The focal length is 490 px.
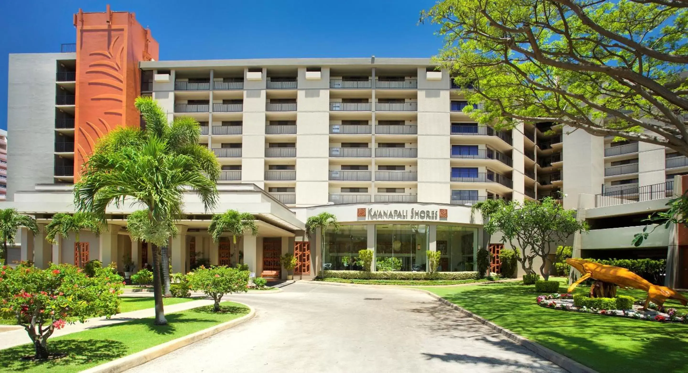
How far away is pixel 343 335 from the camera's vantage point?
43.4ft

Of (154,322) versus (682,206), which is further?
(154,322)

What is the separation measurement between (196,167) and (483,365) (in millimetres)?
10568

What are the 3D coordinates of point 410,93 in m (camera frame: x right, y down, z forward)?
(7.05, -9.85, 52.03)

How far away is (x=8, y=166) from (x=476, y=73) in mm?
52804

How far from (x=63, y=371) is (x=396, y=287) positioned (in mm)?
27776

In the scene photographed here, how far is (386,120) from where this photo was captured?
53.1 meters

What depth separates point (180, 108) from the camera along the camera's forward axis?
53312mm

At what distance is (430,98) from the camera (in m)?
51.1

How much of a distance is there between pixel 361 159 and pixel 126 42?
1053 inches

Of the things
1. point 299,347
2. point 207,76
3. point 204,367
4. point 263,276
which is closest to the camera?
point 204,367

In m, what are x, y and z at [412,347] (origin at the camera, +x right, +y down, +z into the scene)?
(1.61, 3.75, 11.48)

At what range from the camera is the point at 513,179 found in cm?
5550

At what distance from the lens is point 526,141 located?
60.2 metres

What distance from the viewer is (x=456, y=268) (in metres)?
42.9

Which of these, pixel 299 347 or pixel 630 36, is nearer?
pixel 299 347

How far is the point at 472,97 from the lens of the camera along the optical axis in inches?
757

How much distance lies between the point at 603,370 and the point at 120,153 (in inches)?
493

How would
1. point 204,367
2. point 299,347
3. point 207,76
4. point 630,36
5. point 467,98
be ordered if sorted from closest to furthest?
point 204,367
point 299,347
point 630,36
point 467,98
point 207,76

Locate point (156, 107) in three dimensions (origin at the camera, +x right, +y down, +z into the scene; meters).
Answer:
(-8.31, -3.48, 21.72)

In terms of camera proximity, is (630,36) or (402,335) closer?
(402,335)

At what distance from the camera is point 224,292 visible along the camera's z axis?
16.6 meters

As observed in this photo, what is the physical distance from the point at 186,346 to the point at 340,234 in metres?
31.8
